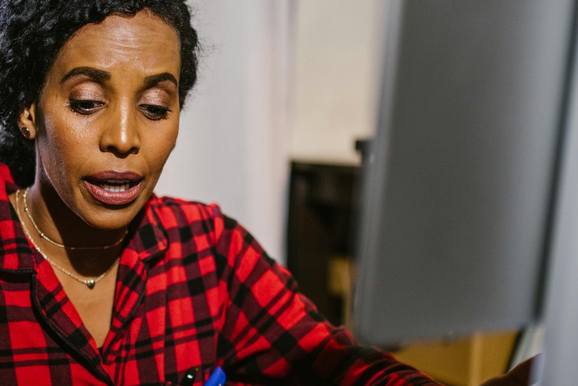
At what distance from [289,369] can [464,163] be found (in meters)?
0.77

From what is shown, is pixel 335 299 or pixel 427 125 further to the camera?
pixel 335 299

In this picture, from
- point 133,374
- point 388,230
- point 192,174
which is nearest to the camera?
point 388,230

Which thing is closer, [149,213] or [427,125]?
[427,125]

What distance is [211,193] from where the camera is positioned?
7.38 feet

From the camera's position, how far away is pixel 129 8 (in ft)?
3.97

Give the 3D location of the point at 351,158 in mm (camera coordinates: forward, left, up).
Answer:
(2809, -184, 101)

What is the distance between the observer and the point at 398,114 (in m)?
0.52

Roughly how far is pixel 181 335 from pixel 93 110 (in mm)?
332

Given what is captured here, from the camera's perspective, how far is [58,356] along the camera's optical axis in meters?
1.12

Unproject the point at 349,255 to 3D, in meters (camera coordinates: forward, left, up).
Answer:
(2.54, -0.16, -0.17)

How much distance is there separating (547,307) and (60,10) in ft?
2.74

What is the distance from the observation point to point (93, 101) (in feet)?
3.84

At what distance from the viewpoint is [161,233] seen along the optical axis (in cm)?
130

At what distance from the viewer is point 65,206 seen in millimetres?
1257

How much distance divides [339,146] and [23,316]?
68.8 inches

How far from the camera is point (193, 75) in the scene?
1401 mm

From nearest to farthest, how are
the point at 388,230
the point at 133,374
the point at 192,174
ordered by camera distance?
the point at 388,230 < the point at 133,374 < the point at 192,174

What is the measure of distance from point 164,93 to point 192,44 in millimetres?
196

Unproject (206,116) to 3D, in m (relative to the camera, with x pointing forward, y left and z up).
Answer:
(2.22, 0.20, 0.18)

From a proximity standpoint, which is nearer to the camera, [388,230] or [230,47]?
[388,230]

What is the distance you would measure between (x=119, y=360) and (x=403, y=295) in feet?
2.33

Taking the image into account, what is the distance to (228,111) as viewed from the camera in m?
2.25
